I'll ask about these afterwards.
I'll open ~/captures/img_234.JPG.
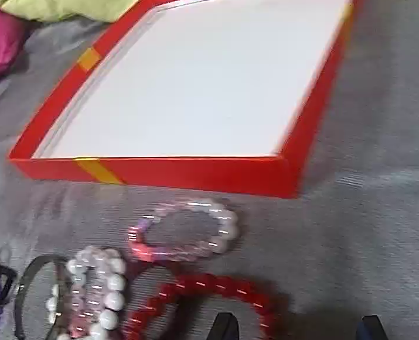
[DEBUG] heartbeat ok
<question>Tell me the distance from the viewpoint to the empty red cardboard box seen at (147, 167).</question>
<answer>approximately 8.0 inches</answer>
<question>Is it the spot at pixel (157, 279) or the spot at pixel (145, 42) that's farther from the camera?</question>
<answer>the spot at pixel (145, 42)</answer>
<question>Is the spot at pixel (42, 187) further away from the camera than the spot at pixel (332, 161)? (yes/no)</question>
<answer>yes</answer>
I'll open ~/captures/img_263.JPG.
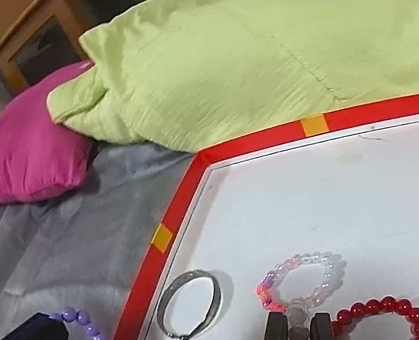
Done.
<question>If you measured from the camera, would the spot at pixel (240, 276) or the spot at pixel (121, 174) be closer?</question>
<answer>the spot at pixel (240, 276)</answer>
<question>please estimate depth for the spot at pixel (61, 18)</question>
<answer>approximately 35.6 inches</answer>
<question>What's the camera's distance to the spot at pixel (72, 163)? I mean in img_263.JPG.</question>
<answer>approximately 23.5 inches</answer>
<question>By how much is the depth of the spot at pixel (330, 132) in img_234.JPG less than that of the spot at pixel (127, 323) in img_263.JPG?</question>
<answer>3.5 inches</answer>
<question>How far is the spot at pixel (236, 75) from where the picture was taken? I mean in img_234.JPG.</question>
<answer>approximately 10.1 inches</answer>
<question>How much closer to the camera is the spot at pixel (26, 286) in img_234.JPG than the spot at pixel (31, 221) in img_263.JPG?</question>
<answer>17.8 inches</answer>
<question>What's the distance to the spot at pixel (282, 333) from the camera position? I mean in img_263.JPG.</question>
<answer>approximately 3.9 inches</answer>
